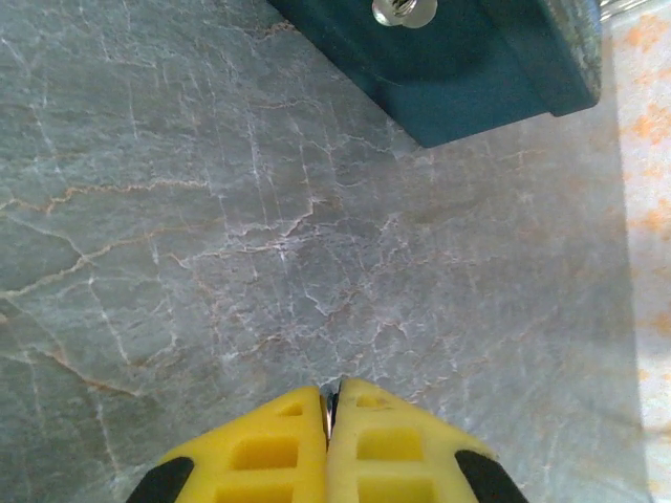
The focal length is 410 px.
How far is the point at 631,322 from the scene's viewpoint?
20.36 inches

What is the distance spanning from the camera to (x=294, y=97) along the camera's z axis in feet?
0.486

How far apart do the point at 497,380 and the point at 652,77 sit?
0.614 meters

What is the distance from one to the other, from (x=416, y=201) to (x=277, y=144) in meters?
0.083

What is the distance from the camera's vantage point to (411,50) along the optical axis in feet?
0.476

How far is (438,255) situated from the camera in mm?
208

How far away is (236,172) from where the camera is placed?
5.07 inches

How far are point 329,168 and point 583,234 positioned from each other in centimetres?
33.9

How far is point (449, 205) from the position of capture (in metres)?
0.219

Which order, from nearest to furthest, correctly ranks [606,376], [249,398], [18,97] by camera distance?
[18,97]
[249,398]
[606,376]

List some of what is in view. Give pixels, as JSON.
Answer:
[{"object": "key", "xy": [331, 403]}]

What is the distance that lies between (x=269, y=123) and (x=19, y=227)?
7.9cm

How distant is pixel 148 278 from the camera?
0.352 feet

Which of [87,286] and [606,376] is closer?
[87,286]

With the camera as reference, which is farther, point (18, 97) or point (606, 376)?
point (606, 376)

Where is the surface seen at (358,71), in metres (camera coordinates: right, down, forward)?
(0.011, -0.072, 0.164)

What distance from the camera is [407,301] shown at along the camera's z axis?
18.6 centimetres

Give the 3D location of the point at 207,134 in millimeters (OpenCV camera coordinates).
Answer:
(-37, -35, 123)
